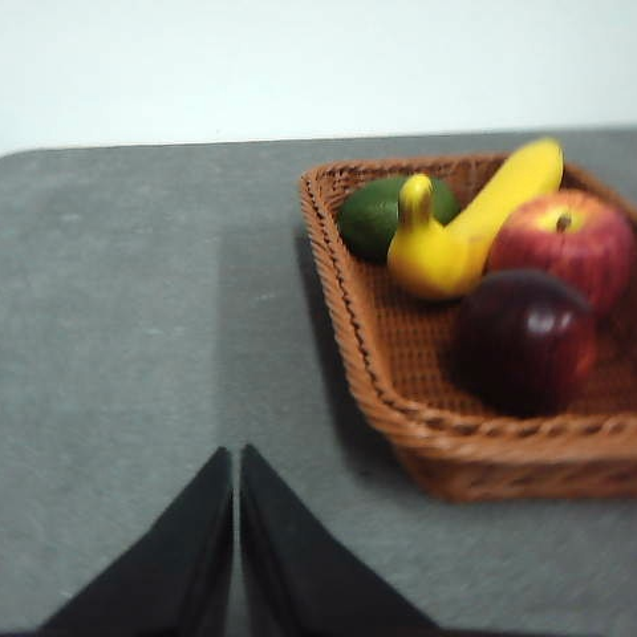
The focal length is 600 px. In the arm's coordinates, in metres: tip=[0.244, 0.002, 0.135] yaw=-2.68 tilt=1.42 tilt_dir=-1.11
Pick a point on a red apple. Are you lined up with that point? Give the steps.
Red apple: at (562, 239)
Where the gripper would land if it went straight down: below the image
Error right in the image ≈ 0.164 m
Error up in the image ≈ 0.193 m
Image right, in the arm's axes = (cos(yaw), sin(yaw)) = (cos(-2.68), sin(-2.68)) = (-0.895, -0.445)
Image up, in the arm's axes = (-sin(yaw), cos(yaw)) = (0.445, -0.895)
Move = error right × image right + error up × image up = 0.164 × (-0.895, -0.445) + 0.193 × (0.445, -0.895) = (-0.061, -0.246) m
Target = tip + move = (0.244, 0.002) + (-0.061, -0.246) = (0.183, -0.244) m
Length of the move = √((-0.061)² + (-0.246)²) = 0.253 m
Lined up (within 0.02 m)? 0.253 ≥ 0.02, so no
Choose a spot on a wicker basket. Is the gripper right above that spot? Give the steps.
Wicker basket: at (426, 439)
Where the gripper would land if it went straight down: below the image
Error right in the image ≈ 0.064 m
Error up in the image ≈ 0.069 m
Image right, in the arm's axes = (cos(yaw), sin(yaw)) = (cos(-2.68), sin(-2.68)) = (-0.895, -0.445)
Image up, in the arm's axes = (-sin(yaw), cos(yaw)) = (0.445, -0.895)
Move = error right × image right + error up × image up = 0.064 × (-0.895, -0.445) + 0.069 × (0.445, -0.895) = (-0.027, -0.090) m
Target = tip + move = (0.244, 0.002) + (-0.027, -0.090) = (0.217, -0.088) m
Length of the move = √((-0.027)² + (-0.090)²) = 0.094 m
Lined up (within 0.02 m)? 0.094 ≥ 0.02, so no
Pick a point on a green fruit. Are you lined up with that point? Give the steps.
Green fruit: at (376, 216)
Where the gripper would land if it went straight down: below the image
Error right in the image ≈ 0.091 m
Error up in the image ≈ 0.284 m
Image right, in the arm's axes = (cos(yaw), sin(yaw)) = (cos(-2.68), sin(-2.68)) = (-0.895, -0.445)
Image up, in the arm's axes = (-sin(yaw), cos(yaw)) = (0.445, -0.895)
Move = error right × image right + error up × image up = 0.091 × (-0.895, -0.445) + 0.284 × (0.445, -0.895) = (0.045, -0.295) m
Target = tip + move = (0.244, 0.002) + (0.045, -0.295) = (0.289, -0.293) m
Length of the move = √(0.045² + (-0.295)²) = 0.298 m
Lined up (within 0.02 m)? 0.298 ≥ 0.02, so no
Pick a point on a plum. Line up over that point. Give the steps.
Plum: at (526, 339)
Where the gripper would land if it went straight down: below the image
Error right in the image ≈ 0.125 m
Error up in the image ≈ 0.132 m
Image right, in the arm's axes = (cos(yaw), sin(yaw)) = (cos(-2.68), sin(-2.68)) = (-0.895, -0.445)
Image up, in the arm's axes = (-sin(yaw), cos(yaw)) = (0.445, -0.895)
Move = error right × image right + error up × image up = 0.125 × (-0.895, -0.445) + 0.132 × (0.445, -0.895) = (-0.053, -0.174) m
Target = tip + move = (0.244, 0.002) + (-0.053, -0.174) = (0.191, -0.172) m
Length of the move = √((-0.053)² + (-0.174)²) = 0.182 m
Lined up before the move (within 0.02 m)? 0.182 ≥ 0.02, so no
